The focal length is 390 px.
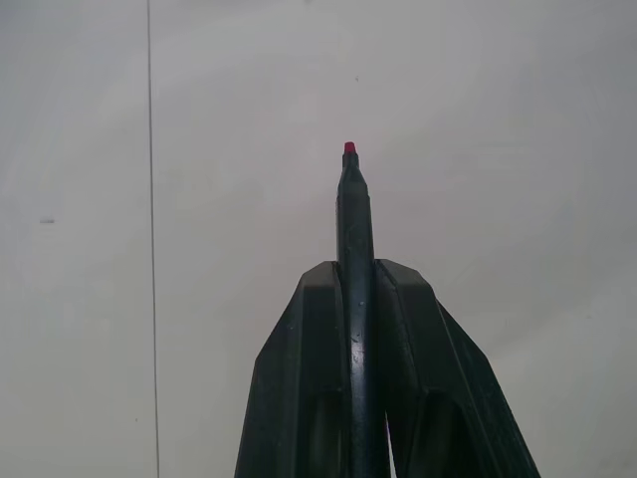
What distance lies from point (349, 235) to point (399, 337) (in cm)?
3.4

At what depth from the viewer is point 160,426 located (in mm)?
238

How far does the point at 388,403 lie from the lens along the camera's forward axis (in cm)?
7.2

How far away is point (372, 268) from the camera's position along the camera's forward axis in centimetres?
9.0

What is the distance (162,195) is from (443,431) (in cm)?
26.3

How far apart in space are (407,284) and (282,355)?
27 millimetres

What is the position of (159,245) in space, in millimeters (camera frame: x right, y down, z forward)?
(-110, 3, 270)

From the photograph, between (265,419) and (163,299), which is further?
(163,299)

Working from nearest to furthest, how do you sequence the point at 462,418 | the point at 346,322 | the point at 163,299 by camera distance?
the point at 462,418 → the point at 346,322 → the point at 163,299

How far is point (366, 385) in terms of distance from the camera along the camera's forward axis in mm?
74

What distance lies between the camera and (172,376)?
0.796 feet

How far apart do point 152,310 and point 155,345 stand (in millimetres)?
23

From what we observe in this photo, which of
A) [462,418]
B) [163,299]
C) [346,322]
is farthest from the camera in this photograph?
[163,299]

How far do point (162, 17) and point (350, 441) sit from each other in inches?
14.61

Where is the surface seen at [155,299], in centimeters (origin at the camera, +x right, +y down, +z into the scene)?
(-10.9, 3.9, 26.1)

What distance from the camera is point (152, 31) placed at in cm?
32.9

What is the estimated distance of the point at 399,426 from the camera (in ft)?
0.216

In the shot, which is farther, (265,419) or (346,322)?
(346,322)

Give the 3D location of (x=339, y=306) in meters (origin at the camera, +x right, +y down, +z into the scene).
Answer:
(0.004, 0.012, 0.073)

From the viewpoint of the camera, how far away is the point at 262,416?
59 mm

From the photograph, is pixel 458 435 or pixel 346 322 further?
pixel 346 322

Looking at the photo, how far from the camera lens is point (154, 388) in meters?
0.245

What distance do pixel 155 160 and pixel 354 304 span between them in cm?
25.4
